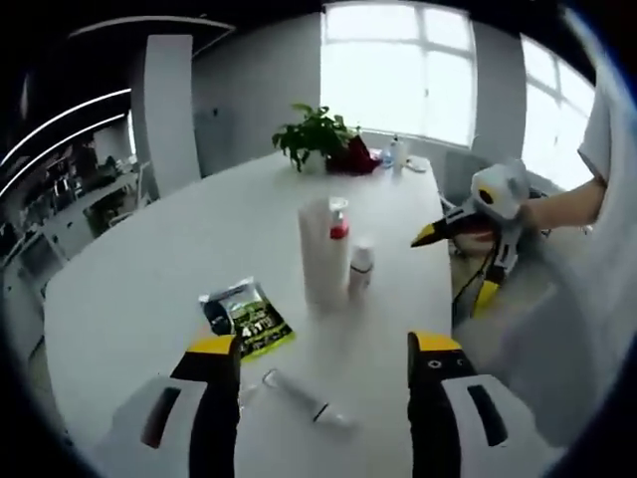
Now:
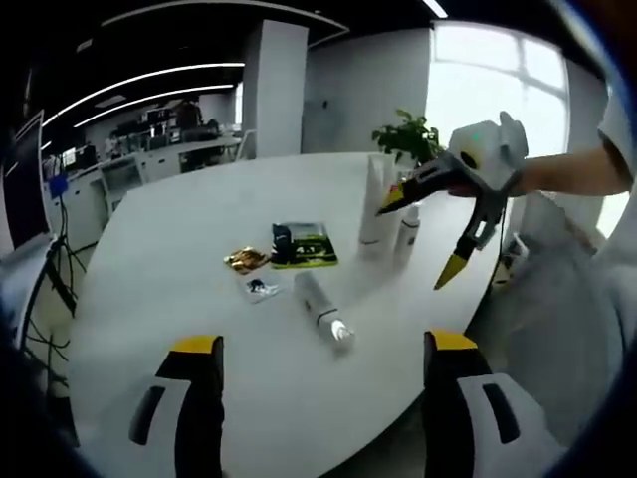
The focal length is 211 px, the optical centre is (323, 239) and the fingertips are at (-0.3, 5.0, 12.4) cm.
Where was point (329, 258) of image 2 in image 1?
[283, 332]
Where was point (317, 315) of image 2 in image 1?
[311, 417]
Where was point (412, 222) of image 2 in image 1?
[364, 266]
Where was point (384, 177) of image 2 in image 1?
[320, 226]
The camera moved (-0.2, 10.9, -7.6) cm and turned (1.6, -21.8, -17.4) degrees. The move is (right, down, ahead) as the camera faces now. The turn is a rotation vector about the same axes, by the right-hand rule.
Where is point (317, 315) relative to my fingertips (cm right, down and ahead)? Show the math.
In image 1: (311, 417)
Lens distortion: too large to triangulate
Depth ≈ 24.7 cm
Right of the camera ≈ -0.8 cm
Down from the camera ≈ 9.3 cm
Offset = (right, down, depth) - fingertips = (-0.8, 9.3, 24.7) - (-0.3, 5.0, 12.4) = (-0.5, 4.3, 12.3) cm
Between the fingers? no
